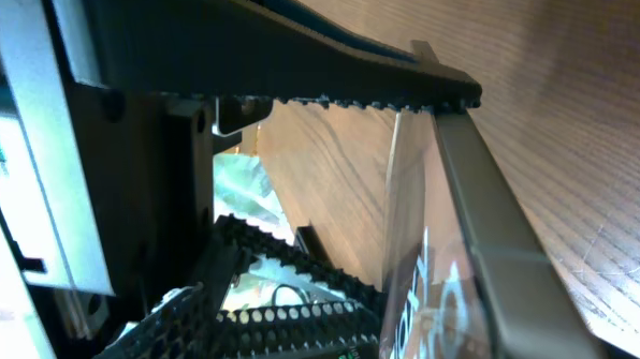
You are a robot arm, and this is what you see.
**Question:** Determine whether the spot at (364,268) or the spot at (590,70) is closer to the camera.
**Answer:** the spot at (590,70)

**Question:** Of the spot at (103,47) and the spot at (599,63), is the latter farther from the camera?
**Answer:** yes

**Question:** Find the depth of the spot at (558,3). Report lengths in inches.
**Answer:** 7.1 in

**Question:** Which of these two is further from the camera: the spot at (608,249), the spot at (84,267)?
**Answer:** the spot at (608,249)

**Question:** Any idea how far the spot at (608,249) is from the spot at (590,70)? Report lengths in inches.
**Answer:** 3.4 in

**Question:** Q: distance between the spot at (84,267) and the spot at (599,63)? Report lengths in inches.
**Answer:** 8.6 in

